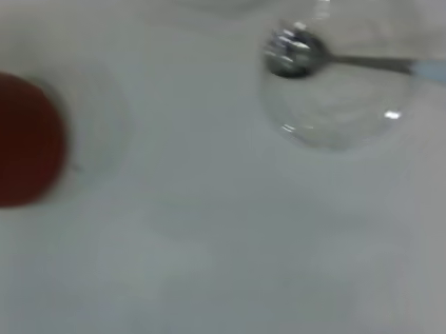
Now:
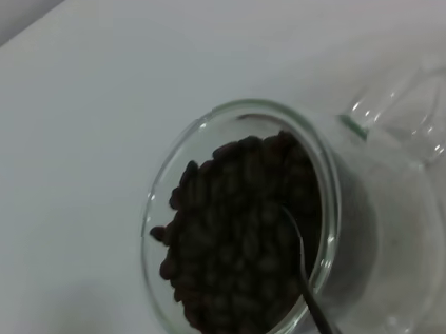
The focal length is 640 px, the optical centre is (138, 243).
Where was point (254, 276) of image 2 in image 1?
out of view
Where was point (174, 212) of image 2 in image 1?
out of view
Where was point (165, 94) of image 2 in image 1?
out of view
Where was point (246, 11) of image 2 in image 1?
out of view
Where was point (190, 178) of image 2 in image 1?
out of view
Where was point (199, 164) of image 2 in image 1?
out of view
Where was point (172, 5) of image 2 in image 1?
out of view
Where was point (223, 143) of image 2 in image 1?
out of view
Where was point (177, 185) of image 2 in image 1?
out of view
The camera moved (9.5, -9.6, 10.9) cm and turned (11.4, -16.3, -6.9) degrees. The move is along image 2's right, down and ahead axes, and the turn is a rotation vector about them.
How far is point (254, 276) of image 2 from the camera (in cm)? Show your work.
Same point in image 1: out of view, so can't triangulate
Depth by eye ~ 21.0 cm
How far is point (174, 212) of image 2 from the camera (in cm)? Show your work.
Same point in image 1: out of view, so can't triangulate
Depth by eye ~ 23.4 cm
